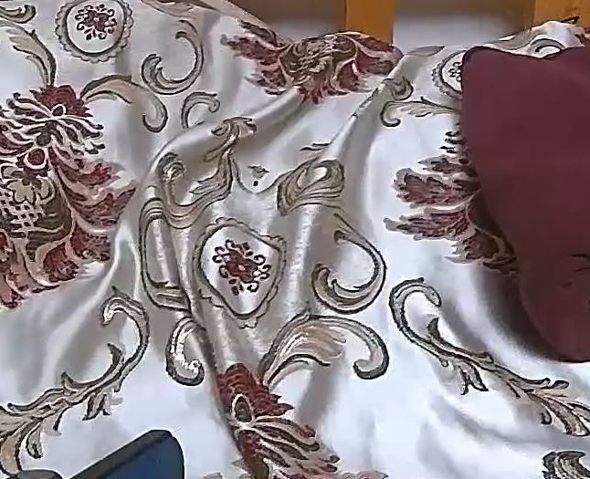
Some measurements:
between pixel column 49, row 71 and pixel column 247, row 400 which is further from camera
Pixel column 49, row 71

How much extra distance from the camera does pixel column 31, row 125 have compared with pixel column 25, row 428 in m?
0.141 metres

At what distance from the camera does pixel column 255, row 34 appear in m?
0.569 metres

